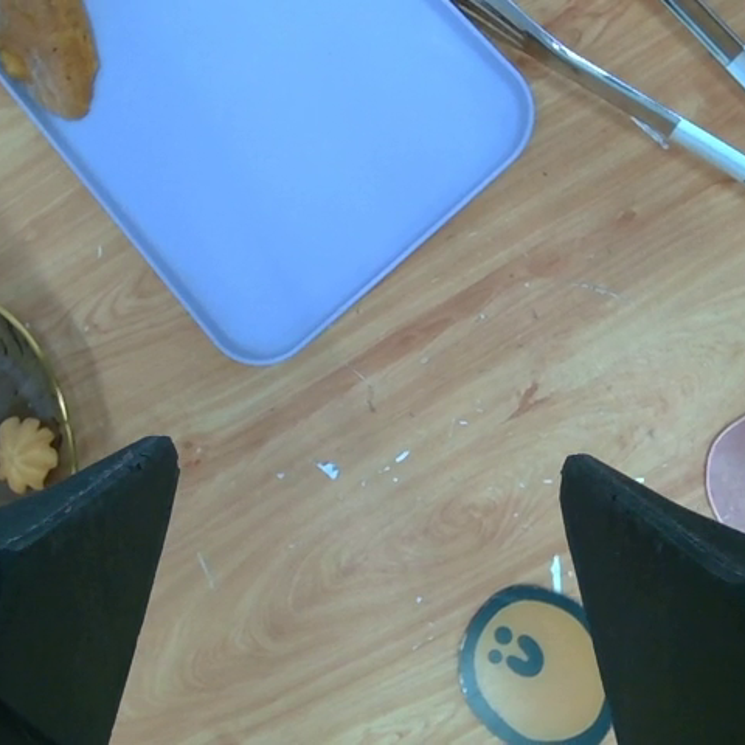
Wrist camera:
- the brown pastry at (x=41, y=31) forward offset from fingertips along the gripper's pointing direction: 323 millimetres
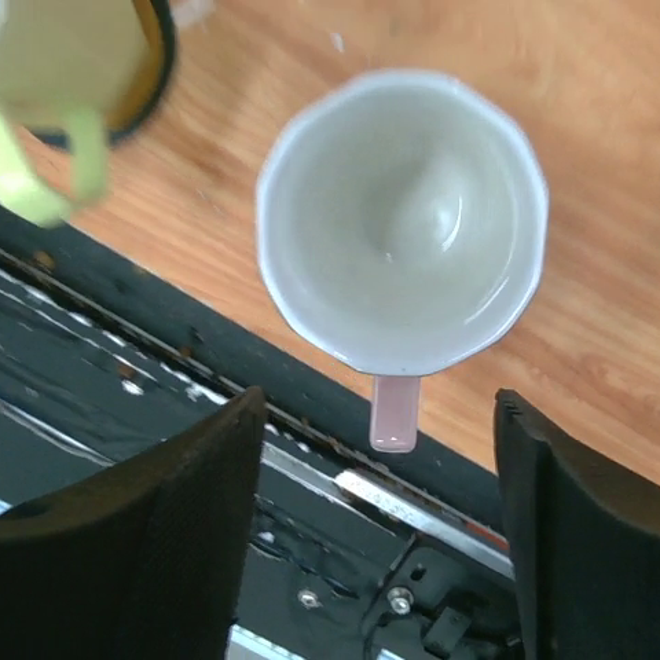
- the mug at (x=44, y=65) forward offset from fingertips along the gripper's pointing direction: 105 millimetres
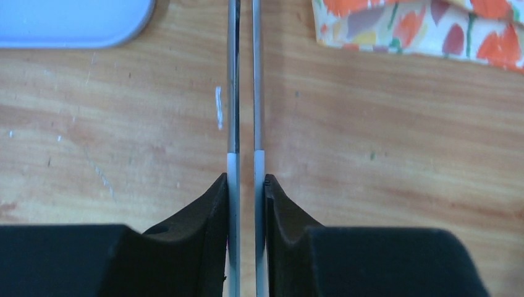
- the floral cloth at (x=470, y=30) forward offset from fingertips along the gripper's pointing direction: 79 millimetres
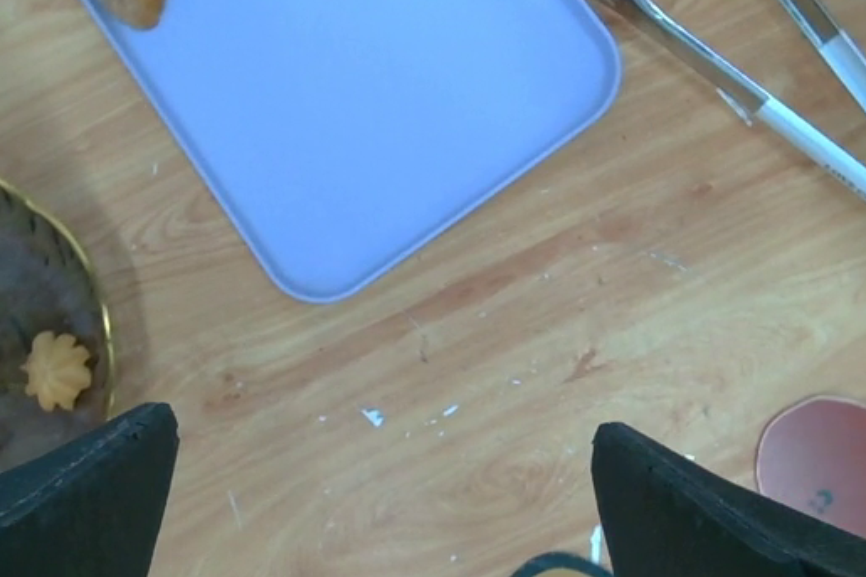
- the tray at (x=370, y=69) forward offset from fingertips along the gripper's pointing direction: 294 millimetres
